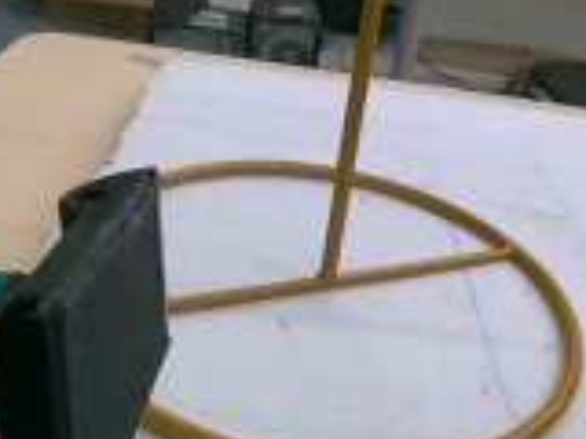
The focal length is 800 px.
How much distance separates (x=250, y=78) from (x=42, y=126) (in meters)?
0.121

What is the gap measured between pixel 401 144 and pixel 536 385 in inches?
6.97

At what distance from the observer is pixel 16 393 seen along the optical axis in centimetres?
7.3

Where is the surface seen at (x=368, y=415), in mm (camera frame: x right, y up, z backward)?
(19, -50, -206)

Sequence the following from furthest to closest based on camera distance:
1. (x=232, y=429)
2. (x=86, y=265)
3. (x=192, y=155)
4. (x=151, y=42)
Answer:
(x=151, y=42) > (x=192, y=155) > (x=232, y=429) > (x=86, y=265)

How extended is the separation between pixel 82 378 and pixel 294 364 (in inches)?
5.76

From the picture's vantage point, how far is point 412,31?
6.099 feet

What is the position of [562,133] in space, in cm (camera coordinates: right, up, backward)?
(14.5, 4.7, -42.3)

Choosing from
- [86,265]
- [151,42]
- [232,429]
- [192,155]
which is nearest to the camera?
[86,265]

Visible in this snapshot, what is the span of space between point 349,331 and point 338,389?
26 mm

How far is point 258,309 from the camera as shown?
0.787ft

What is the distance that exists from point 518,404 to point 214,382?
82 mm

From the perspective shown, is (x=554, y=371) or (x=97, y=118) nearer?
(x=554, y=371)

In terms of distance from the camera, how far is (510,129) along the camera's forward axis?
41.6cm

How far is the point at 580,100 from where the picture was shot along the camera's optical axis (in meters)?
1.217

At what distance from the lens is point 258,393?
20.7 centimetres

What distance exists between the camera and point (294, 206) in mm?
303

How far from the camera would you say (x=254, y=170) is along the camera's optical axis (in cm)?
32.0

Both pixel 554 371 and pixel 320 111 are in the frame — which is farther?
pixel 320 111

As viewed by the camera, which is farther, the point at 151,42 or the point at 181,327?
the point at 151,42

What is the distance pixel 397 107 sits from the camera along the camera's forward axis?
1.383 feet

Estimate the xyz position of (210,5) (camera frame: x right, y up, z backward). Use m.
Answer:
(-0.168, 0.440, -1.621)

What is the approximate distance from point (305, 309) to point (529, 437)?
0.247 feet
